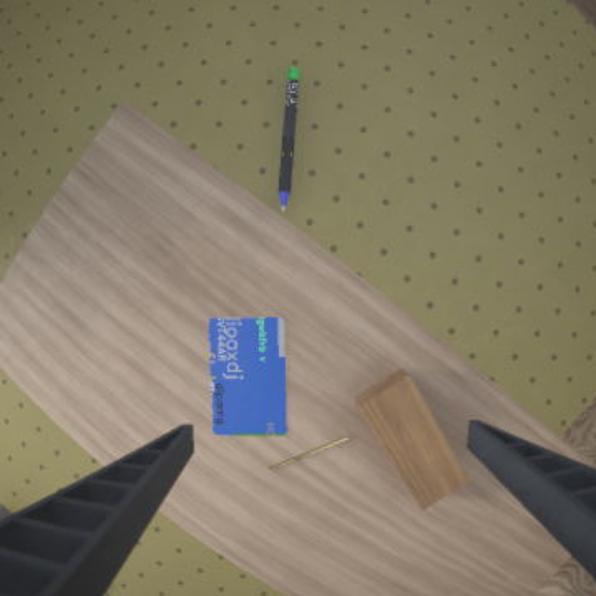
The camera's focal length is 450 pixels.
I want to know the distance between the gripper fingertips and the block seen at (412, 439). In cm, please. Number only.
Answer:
17
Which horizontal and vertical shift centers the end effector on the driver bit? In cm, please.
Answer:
left: 1 and down: 7
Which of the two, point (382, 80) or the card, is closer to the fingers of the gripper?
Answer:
card
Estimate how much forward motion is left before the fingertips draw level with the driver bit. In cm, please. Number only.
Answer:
17
